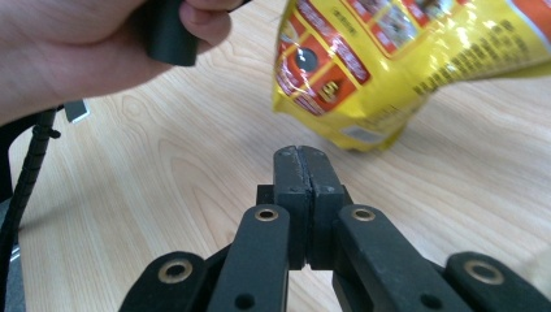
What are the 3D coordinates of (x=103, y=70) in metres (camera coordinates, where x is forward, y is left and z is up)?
(0.125, 0.077, 0.038)

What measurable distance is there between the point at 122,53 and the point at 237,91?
145 millimetres

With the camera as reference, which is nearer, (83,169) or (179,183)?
(179,183)

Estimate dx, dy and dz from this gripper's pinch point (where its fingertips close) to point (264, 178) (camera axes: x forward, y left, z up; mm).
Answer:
(87, 16, -10)

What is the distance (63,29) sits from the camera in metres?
0.108

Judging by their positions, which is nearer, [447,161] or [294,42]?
[294,42]

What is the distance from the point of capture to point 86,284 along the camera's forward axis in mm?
180

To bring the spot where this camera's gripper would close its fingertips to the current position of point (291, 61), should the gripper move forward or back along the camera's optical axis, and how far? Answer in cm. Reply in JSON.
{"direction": "forward", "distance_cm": 2.7}

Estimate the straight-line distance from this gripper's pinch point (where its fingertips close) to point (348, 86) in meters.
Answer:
0.053

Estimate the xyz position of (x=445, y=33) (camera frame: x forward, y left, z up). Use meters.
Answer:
(0.109, -0.066, 0.048)

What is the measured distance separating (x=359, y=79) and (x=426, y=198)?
0.283ft

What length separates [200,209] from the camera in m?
0.195

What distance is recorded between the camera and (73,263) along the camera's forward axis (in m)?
0.191

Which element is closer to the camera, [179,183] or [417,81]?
[417,81]

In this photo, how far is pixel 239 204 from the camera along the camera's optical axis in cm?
19.1

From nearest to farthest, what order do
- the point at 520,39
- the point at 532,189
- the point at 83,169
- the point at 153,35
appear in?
the point at 520,39
the point at 153,35
the point at 532,189
the point at 83,169

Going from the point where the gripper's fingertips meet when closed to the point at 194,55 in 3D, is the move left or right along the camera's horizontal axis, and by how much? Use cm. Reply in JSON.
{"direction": "left", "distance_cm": 4.7}

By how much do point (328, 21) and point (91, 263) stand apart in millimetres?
207

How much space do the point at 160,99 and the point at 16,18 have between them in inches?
7.33

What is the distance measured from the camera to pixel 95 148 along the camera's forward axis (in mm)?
261

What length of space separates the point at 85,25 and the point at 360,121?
12.7cm

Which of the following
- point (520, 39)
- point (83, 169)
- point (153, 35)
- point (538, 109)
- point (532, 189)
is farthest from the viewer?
point (83, 169)

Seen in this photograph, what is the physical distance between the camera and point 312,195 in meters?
0.080

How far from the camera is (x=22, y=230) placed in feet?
0.720

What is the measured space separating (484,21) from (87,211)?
0.265 meters

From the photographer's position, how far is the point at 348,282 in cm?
7.0

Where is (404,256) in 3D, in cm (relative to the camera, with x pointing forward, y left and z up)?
(5.6, -2.6, -2.0)
